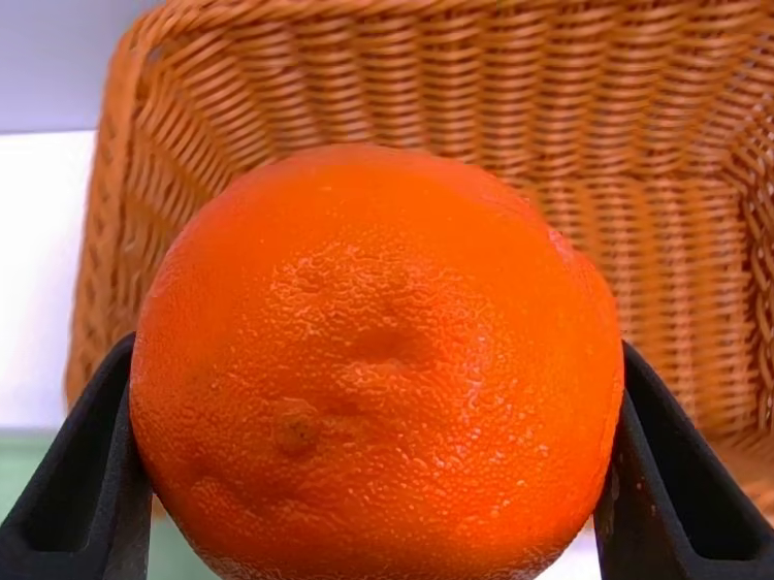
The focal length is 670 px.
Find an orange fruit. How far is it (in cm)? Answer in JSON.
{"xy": [378, 378], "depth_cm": 7.7}
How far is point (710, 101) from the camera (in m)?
0.264
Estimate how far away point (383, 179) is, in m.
0.084
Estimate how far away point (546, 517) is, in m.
0.081
